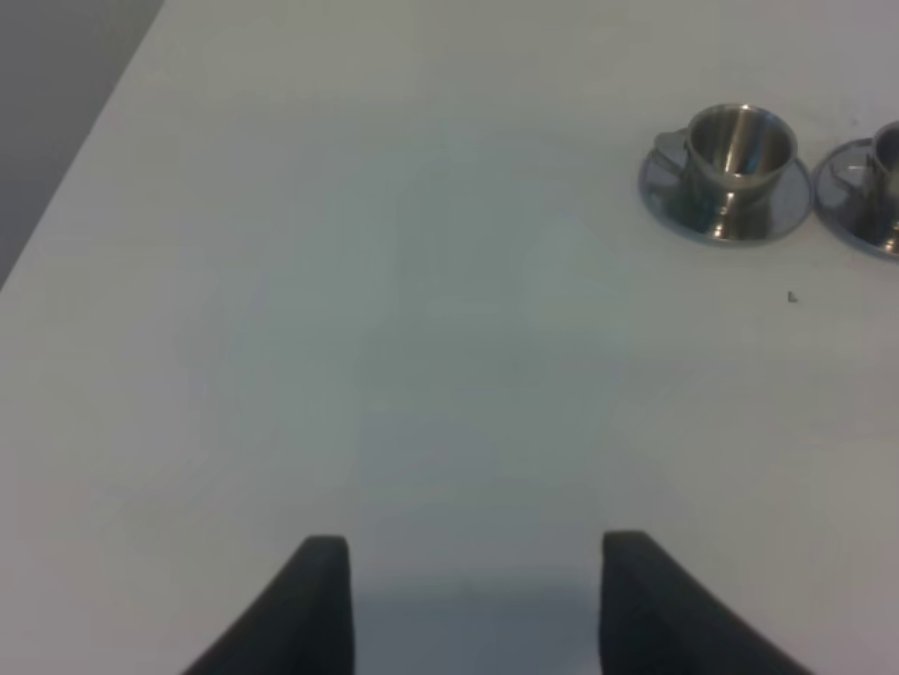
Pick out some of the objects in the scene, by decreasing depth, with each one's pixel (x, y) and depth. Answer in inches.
metal cup: [729, 159], 15.2 in
metal saucer: [788, 204], 14.9 in
metal saucer: [851, 214], 14.7 in

